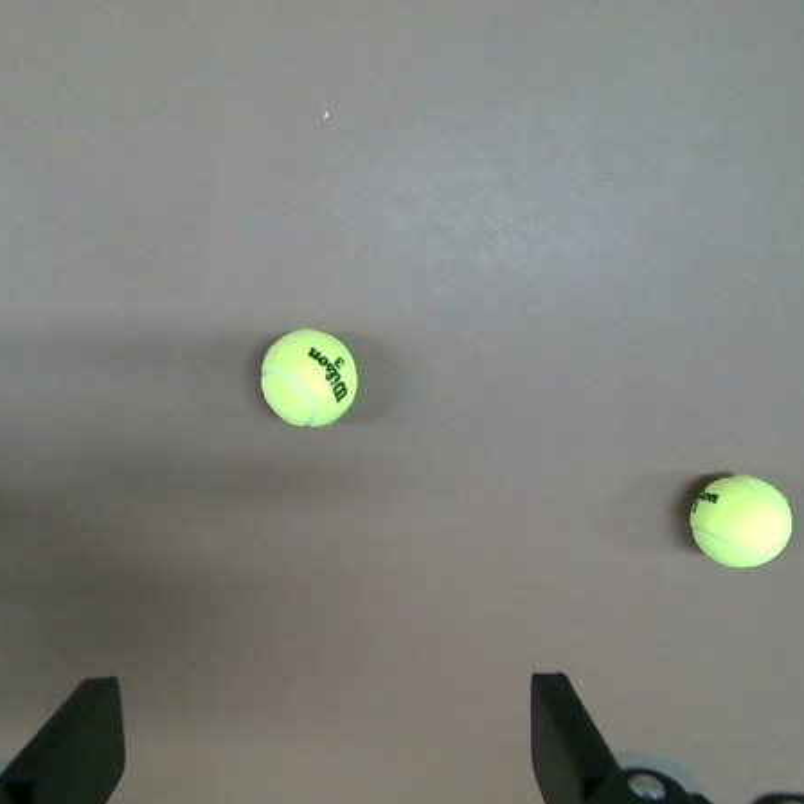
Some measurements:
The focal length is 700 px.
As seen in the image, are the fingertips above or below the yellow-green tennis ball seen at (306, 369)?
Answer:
below
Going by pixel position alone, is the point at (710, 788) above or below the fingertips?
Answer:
below
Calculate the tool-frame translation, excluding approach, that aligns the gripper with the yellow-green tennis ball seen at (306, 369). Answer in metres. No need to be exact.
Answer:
left 0.03m, up 0.07m
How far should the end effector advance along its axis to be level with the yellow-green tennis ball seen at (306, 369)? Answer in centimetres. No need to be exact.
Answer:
31cm
